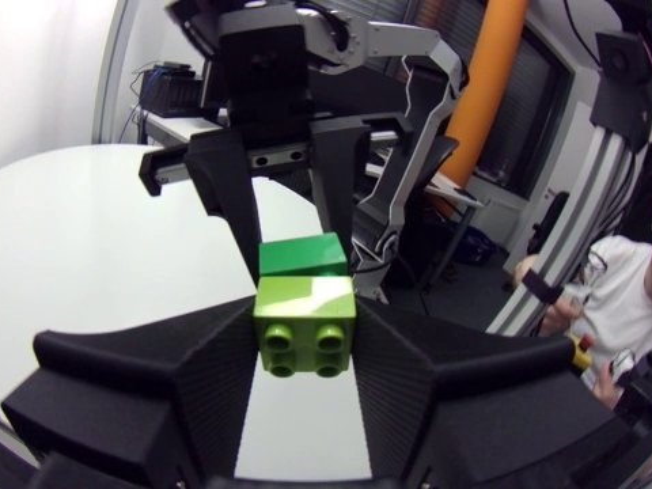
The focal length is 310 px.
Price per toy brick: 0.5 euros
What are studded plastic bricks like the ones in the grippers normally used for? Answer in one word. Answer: Building
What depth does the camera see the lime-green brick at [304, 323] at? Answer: 3.6 inches
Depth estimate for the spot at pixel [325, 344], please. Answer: 3.7 inches
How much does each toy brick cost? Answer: Each toy brick costs 0.5 euros.
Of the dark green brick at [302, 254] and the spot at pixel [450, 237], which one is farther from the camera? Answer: the spot at pixel [450, 237]
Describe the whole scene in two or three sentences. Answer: Two black robot grippers meet over a white table, with a toy brick held in each. Behind them are a robot arm, a desk and an orange pillar in what looks like an office or lab. A person in a white top is partly visible at the right edge.
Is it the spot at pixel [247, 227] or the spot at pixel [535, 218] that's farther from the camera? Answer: the spot at pixel [535, 218]
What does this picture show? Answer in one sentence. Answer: A black gripper in the foreground holds a lime-green toy brick against a darker green brick held by another robot gripper, above a white table.
